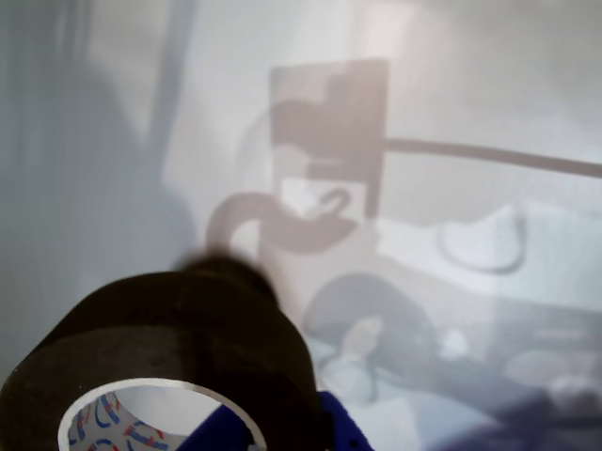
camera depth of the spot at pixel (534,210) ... 11.3 cm
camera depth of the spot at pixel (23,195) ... 26.4 cm
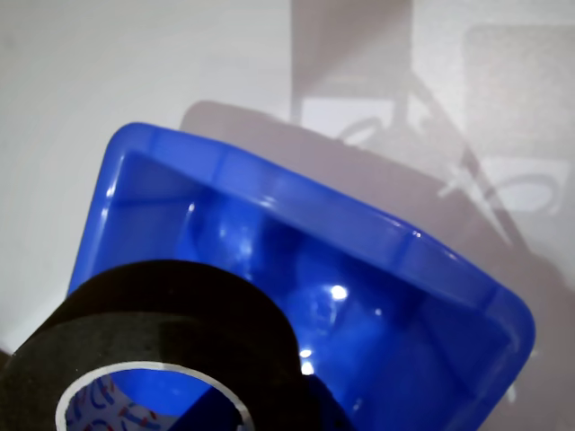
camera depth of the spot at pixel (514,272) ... 12.0 cm
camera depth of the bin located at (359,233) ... 7.8 cm
